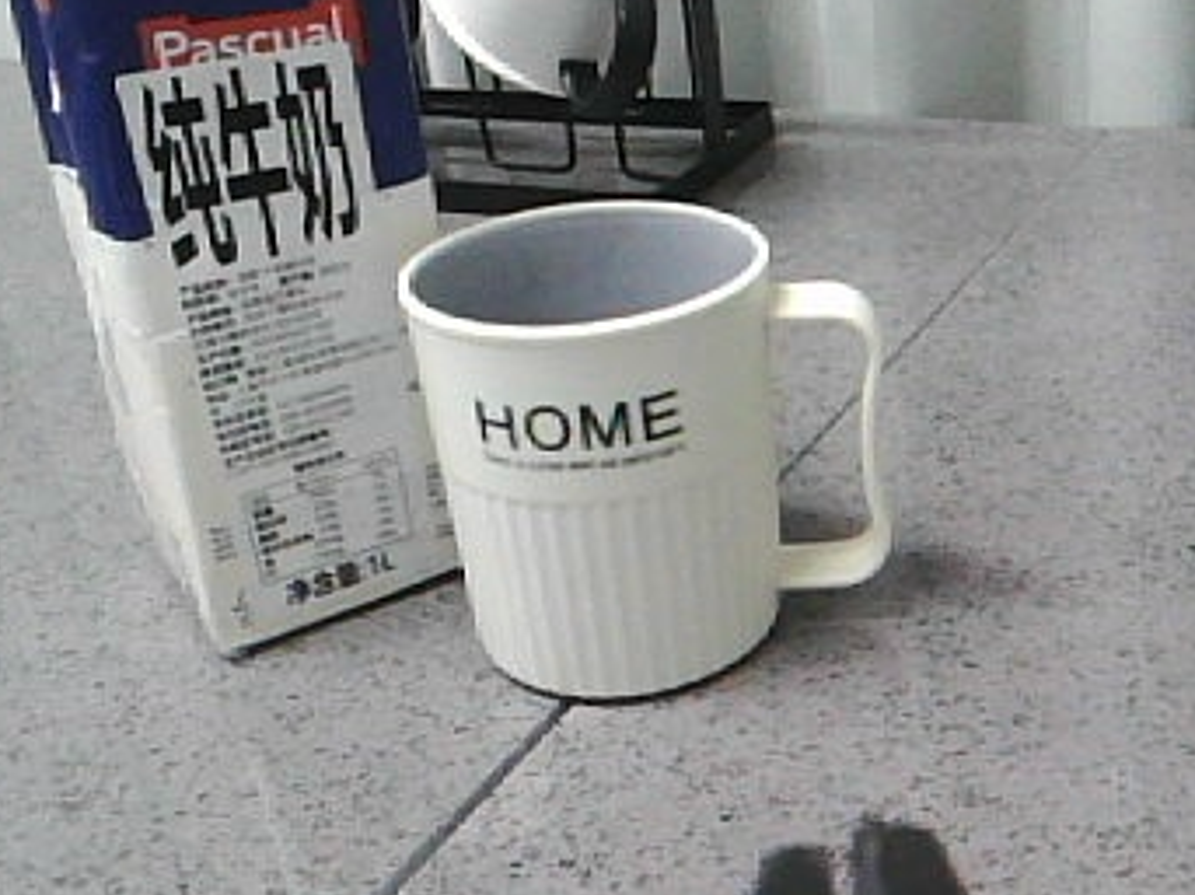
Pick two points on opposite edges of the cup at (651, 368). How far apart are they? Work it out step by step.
True span: about 11.4 cm
Opposite edges: (613, 205), (721, 667)
Apparent span = sqrt((721 - 613)^2 + (667 - 205)^2) = 474 px
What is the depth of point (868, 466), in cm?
41.2
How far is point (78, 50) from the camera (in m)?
0.353
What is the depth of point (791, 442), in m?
0.514
